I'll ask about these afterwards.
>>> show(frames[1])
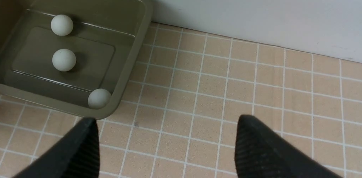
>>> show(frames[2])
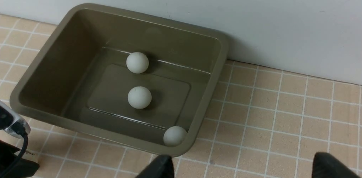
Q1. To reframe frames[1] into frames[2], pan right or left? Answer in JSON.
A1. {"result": "left"}

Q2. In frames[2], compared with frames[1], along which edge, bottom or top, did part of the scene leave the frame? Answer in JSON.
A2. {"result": "bottom"}

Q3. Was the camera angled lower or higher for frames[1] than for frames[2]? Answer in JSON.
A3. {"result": "lower"}

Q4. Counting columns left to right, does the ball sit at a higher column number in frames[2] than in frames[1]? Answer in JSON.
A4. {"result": "yes"}

